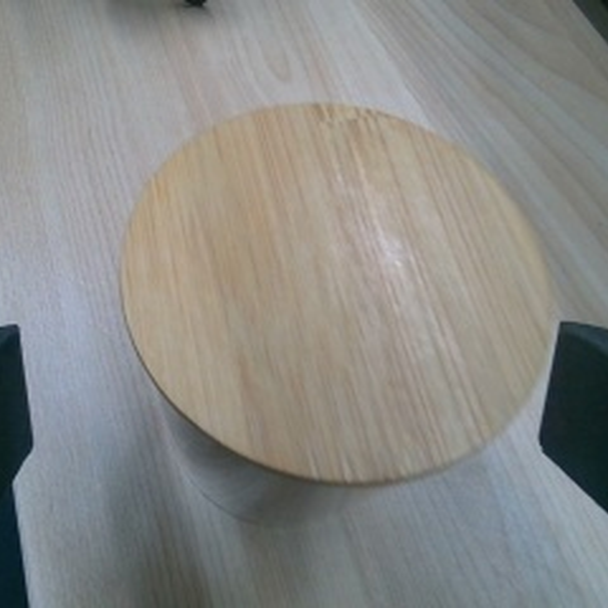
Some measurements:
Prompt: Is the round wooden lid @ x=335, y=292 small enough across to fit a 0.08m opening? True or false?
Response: true

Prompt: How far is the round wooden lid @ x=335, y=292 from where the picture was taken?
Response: The distance between the lens and the round wooden lid @ x=335, y=292 is 83mm.

